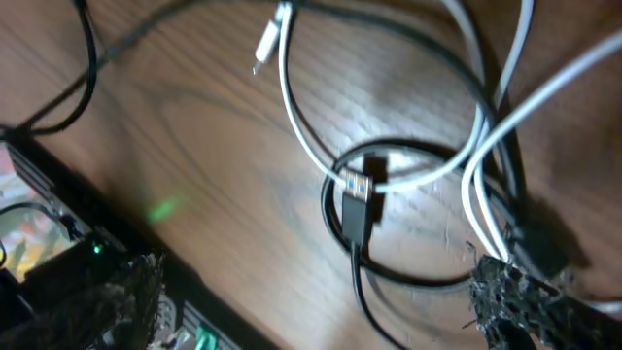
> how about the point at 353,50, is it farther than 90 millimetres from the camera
Yes.
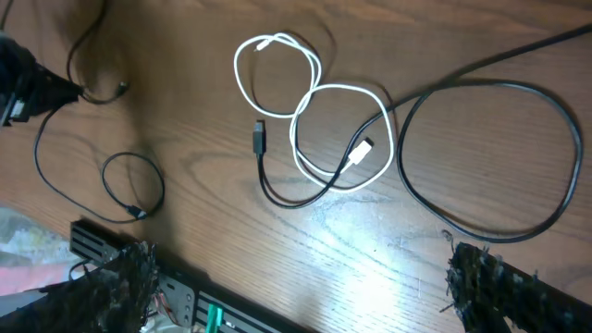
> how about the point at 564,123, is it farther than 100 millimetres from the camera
Yes.
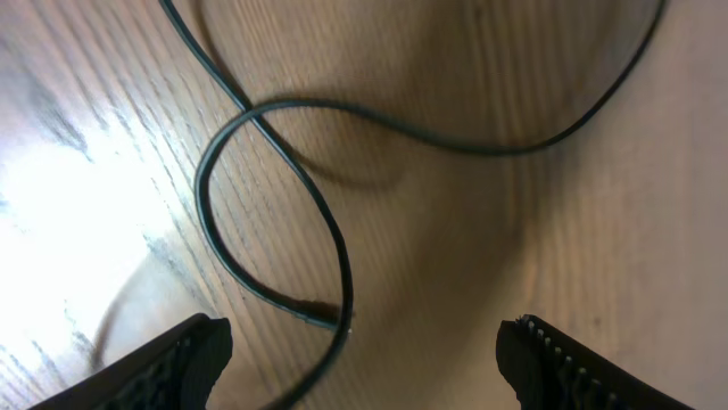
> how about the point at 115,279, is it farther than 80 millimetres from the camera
Yes.
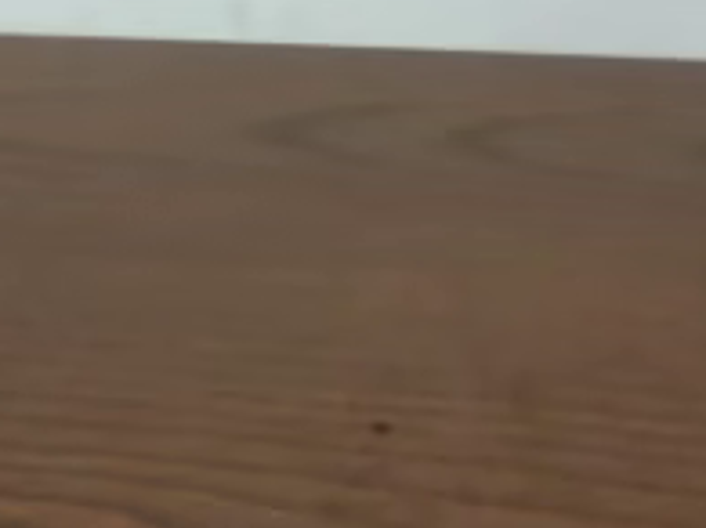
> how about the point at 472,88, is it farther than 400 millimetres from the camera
Yes.
